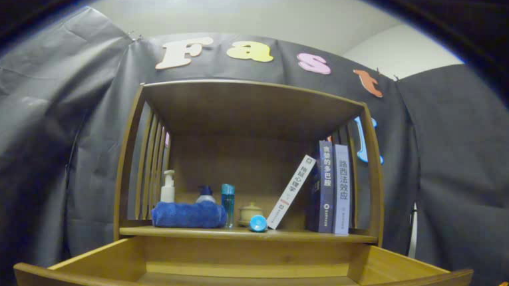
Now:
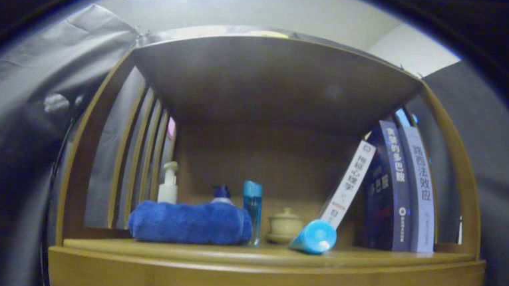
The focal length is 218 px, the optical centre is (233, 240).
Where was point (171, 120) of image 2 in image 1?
[167, 133]
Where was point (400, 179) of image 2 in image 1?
[327, 184]
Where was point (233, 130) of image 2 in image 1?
[214, 140]
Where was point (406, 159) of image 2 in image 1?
[333, 170]
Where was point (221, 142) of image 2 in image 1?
[205, 150]
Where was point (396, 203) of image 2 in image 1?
[322, 200]
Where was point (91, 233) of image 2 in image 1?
[130, 223]
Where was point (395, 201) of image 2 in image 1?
[321, 199]
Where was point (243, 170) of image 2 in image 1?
[221, 171]
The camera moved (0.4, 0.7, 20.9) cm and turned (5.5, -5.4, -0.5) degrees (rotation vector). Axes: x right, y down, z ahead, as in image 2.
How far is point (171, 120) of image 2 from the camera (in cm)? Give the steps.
Match in image 1: (167, 133)
Lens distortion: too large to triangulate
Depth by eye: about 44.8 cm
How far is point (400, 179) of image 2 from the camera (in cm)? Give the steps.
Match in image 1: (327, 184)
Lens distortion: too large to triangulate
Depth by eye: about 27.1 cm
